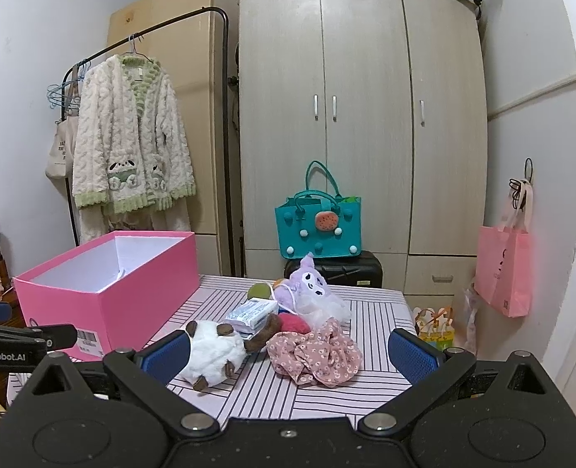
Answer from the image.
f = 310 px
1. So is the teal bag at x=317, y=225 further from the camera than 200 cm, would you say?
No
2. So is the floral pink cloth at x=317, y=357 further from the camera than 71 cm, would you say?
No
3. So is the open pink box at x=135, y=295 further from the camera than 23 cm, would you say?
Yes
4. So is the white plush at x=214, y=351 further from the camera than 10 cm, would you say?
Yes
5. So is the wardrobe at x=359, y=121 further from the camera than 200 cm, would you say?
No
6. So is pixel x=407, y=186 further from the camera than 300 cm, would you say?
No
